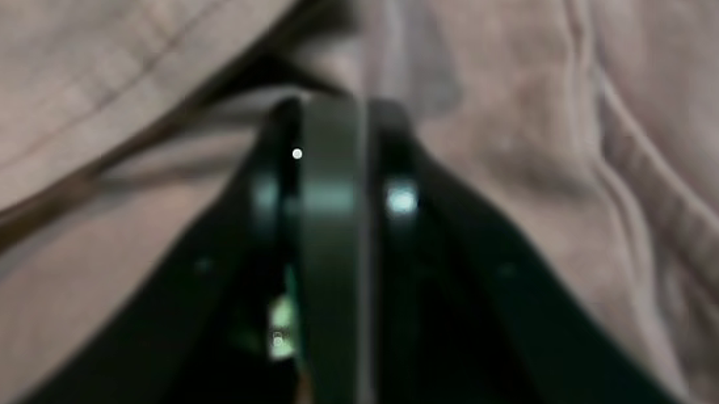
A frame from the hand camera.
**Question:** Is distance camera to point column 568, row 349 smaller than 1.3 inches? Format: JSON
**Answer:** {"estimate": false}

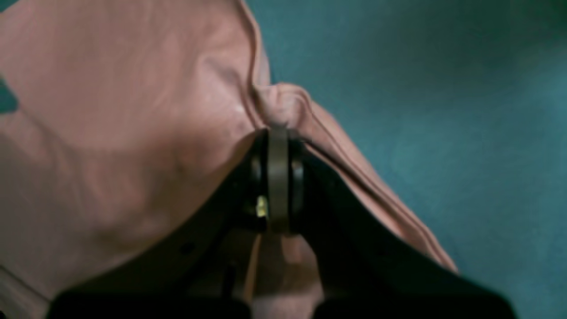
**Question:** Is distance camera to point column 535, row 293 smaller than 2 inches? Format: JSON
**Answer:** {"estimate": false}

